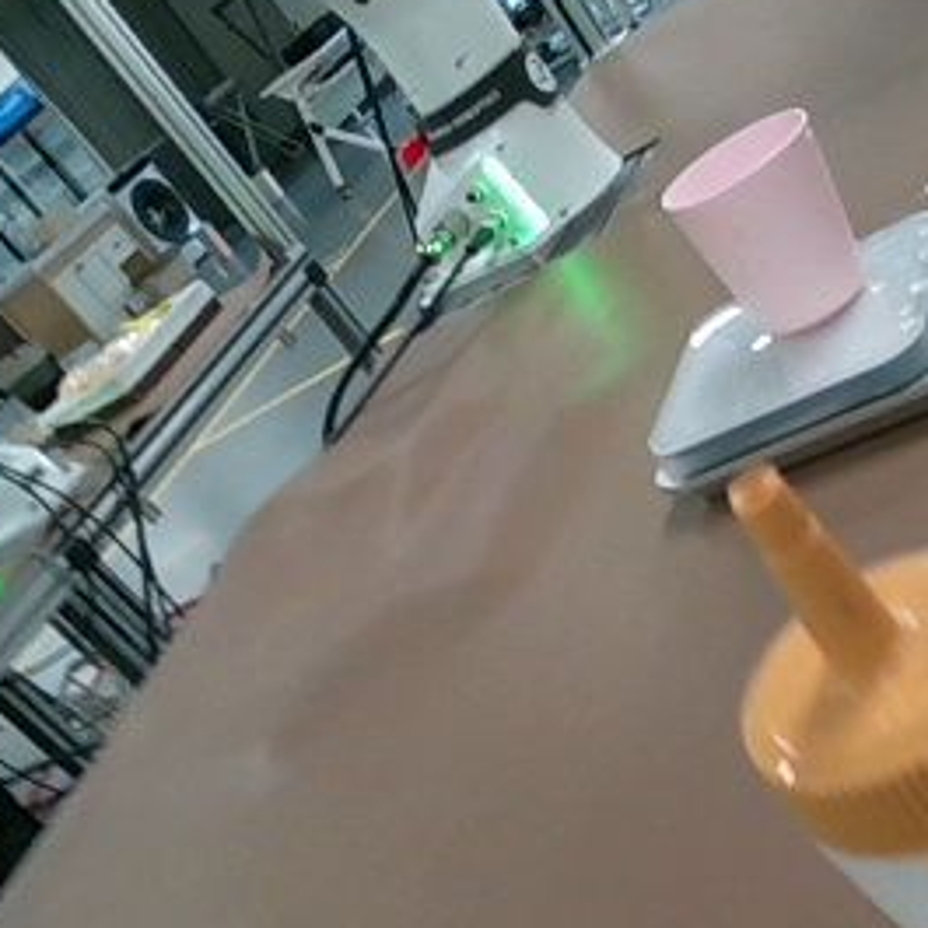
Prompt: If the hand sits mid-frame, which side of it, left or right, has less room to spare because of the cap near (908, 709)?
A. left
B. right
Response: B.

Prompt: Compared with the cap near (908, 709), does the pink cup near (754, 201) need the focus ring turned more toward minimum focus?
A. no
B. yes
Response: A.

